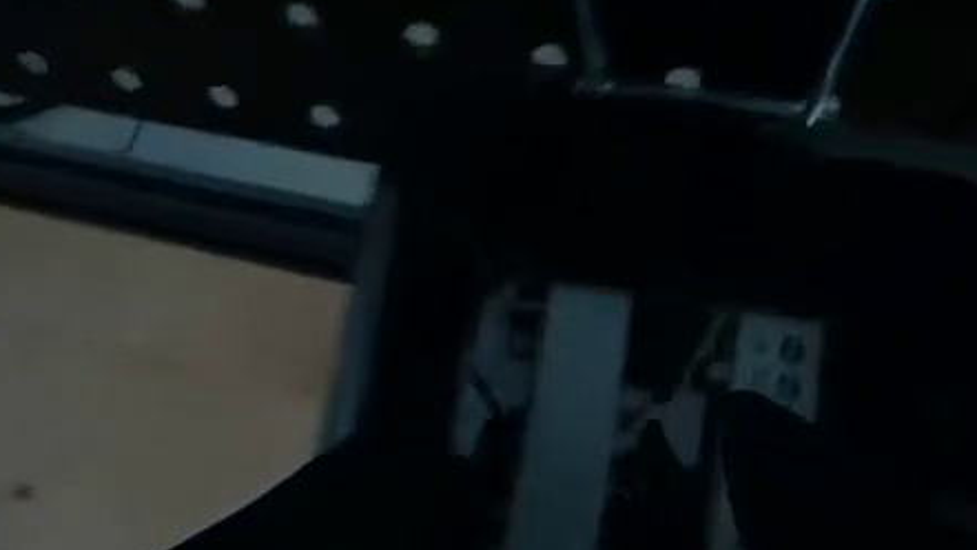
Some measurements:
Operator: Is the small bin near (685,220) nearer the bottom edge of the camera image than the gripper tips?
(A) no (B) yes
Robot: A
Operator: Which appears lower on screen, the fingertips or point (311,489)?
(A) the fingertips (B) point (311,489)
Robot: B
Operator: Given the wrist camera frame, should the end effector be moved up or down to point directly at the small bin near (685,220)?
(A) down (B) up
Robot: B
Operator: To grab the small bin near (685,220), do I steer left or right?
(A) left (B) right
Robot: B
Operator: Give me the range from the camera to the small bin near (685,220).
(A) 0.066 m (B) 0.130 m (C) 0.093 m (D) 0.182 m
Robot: B
